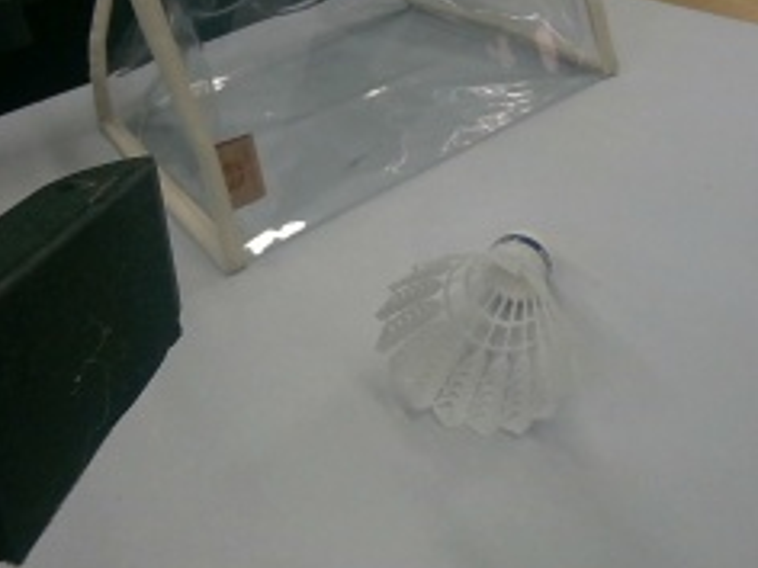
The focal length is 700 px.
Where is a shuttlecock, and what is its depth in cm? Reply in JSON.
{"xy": [480, 344], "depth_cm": 25.9}
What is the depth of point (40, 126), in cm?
46.0
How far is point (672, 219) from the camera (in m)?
0.30
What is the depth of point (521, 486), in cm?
21.3
